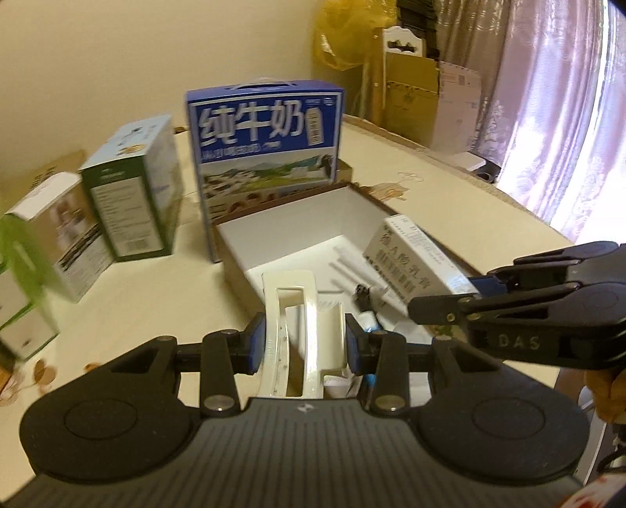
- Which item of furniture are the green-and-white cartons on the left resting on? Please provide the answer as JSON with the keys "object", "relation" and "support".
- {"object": "green-and-white cartons", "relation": "on", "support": "table"}
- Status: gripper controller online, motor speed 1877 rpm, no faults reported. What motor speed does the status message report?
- 1877 rpm
- depth from camera for the open white-lined box at pixel x=274, y=235
Measure in cm.
- Around 47.1 cm.
- How far is the surface at x=486, y=201 away from the open white-lined box at pixel x=274, y=235 in cm?
- Roughly 63.6 cm in a straight line.
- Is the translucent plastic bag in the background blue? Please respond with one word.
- No
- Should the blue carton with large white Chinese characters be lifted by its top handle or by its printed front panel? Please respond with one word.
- Handle
